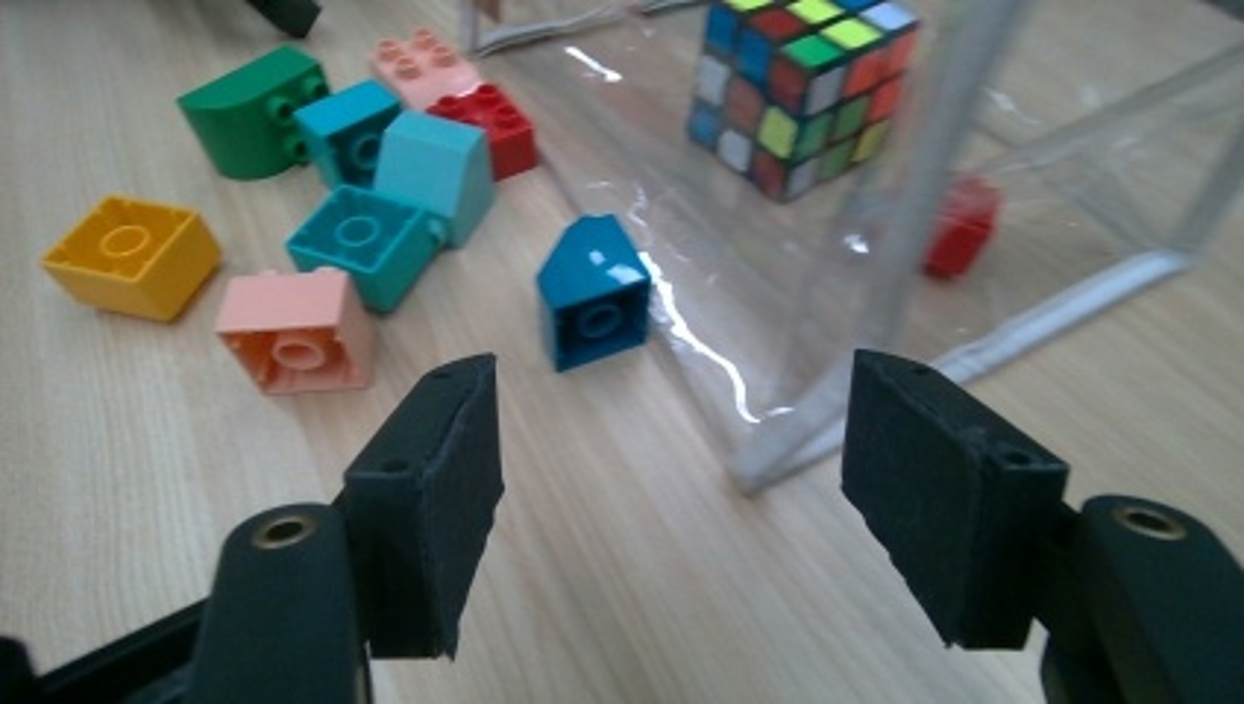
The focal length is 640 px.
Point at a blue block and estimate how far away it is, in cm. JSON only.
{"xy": [594, 283], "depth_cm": 18.0}
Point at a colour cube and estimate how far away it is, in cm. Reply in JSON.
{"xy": [802, 68], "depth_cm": 20.6}
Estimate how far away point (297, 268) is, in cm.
20.2
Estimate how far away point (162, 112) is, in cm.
26.7
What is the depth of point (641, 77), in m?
0.297
